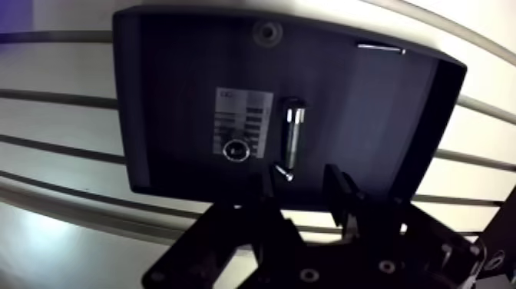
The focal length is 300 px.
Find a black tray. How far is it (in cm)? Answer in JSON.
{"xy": [169, 84], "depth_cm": 18.2}
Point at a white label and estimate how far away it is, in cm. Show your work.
Position in the image: (242, 123)
Opposite edges: (214, 120), (268, 125)
Size in the image = √((268 - 214)² + (125 - 120)²) = 54 px
Real size ≈ 3.6 cm
Depth = focal length × real size / size in the image = 300 × 3.6 / 54 = 20.0 cm
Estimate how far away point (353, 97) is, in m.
0.183
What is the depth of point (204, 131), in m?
0.200
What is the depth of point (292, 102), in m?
0.183
